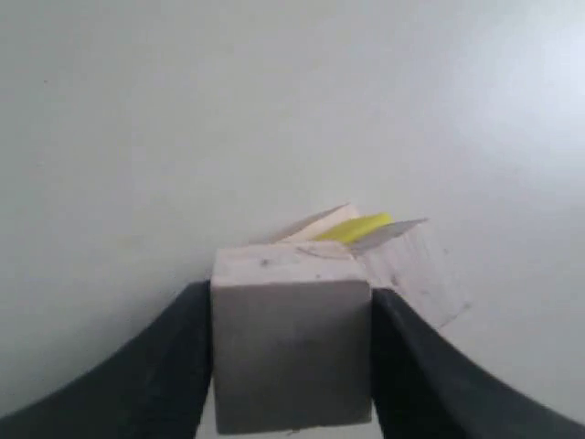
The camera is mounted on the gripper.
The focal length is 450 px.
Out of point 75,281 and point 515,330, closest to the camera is point 75,281.
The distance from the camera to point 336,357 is 0.110 meters.
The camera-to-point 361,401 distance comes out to 0.112 meters.
